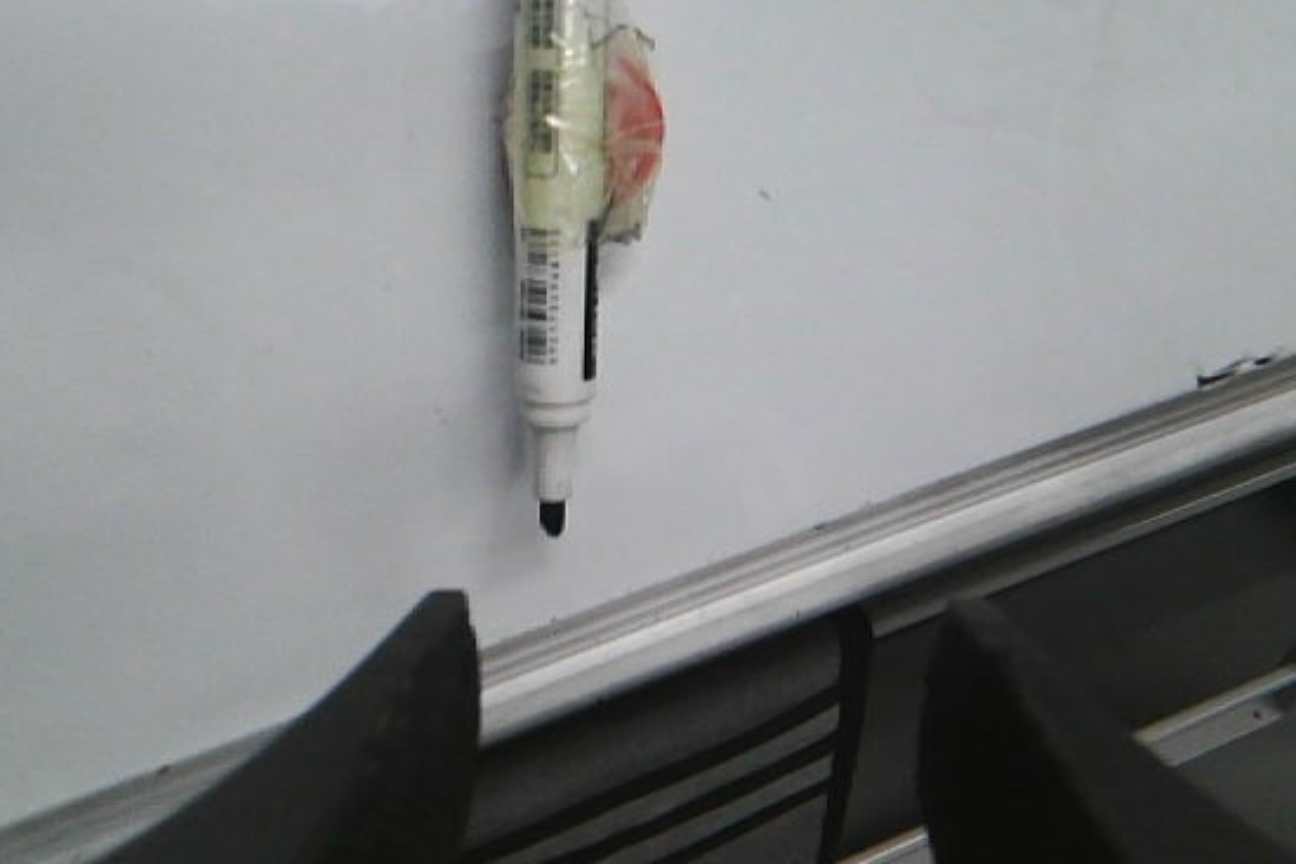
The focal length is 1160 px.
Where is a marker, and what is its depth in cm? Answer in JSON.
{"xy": [557, 111], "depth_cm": 19.5}
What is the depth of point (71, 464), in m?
0.20
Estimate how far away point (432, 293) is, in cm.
21.8
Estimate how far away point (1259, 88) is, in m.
0.27
